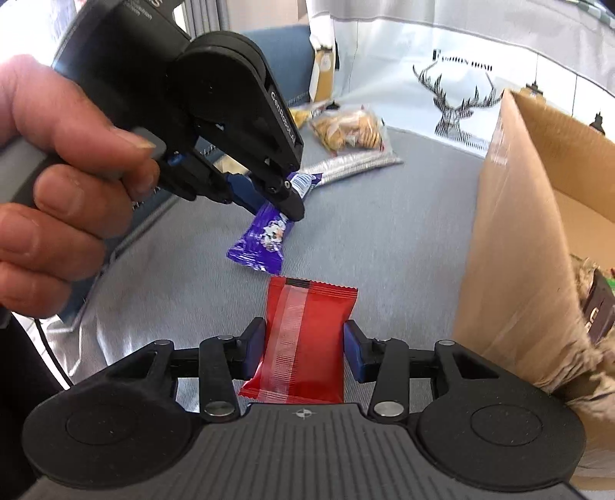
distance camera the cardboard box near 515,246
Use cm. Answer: approximately 11.3 cm
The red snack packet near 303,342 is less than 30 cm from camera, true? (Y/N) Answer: Y
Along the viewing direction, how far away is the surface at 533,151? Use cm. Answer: approximately 11.4 cm
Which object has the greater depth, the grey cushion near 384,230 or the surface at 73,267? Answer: the grey cushion near 384,230
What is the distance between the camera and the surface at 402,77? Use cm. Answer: approximately 44.7 cm
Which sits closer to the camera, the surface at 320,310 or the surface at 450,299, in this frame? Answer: the surface at 320,310
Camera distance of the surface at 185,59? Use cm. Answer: approximately 9.1 cm
